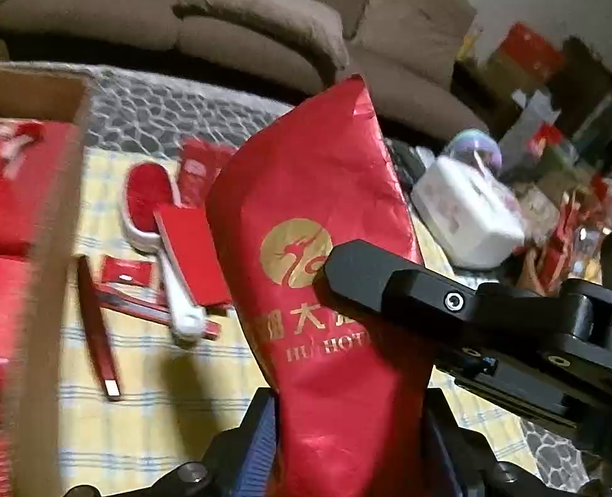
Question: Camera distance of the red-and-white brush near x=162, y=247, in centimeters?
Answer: 31.9

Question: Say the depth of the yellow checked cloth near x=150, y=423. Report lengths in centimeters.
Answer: 23.4

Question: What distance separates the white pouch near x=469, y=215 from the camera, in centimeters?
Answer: 52.9

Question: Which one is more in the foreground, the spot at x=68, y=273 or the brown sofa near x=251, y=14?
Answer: spot at x=68, y=273

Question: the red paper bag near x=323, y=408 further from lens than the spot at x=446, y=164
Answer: No.

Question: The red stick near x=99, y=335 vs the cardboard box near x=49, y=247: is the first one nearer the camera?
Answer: No.

